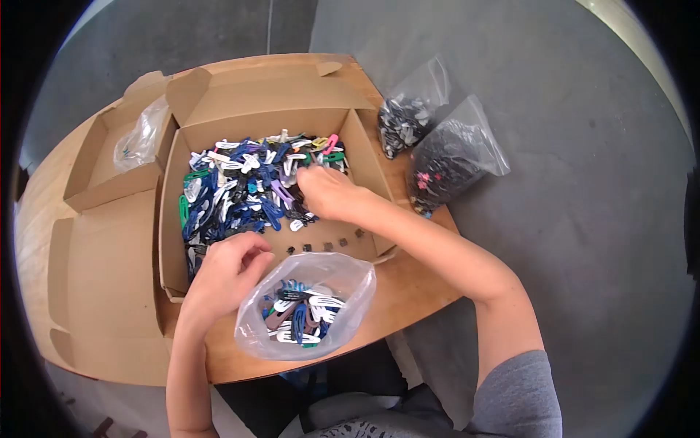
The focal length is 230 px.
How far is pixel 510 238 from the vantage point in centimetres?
32.4

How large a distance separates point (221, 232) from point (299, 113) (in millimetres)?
262

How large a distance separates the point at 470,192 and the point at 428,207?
0.091 meters

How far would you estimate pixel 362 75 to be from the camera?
0.594 m

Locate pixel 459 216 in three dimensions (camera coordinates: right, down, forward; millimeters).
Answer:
(206, -12, 435)

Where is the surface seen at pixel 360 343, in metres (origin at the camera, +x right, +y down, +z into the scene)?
(0.001, 0.176, 0.294)

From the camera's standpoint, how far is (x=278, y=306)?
22.2cm

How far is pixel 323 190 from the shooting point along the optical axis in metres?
0.271

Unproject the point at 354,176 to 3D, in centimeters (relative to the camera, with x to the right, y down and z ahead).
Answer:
(-0.9, -8.3, 39.9)

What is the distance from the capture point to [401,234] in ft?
0.796

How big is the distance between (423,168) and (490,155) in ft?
0.394

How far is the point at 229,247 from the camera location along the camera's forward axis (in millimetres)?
206

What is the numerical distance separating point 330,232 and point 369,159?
12.9 centimetres

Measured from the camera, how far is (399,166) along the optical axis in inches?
17.73

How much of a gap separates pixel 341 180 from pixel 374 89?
0.440 metres

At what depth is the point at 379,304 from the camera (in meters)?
0.328

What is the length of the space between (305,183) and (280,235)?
0.094 meters

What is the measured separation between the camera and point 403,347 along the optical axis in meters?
0.768
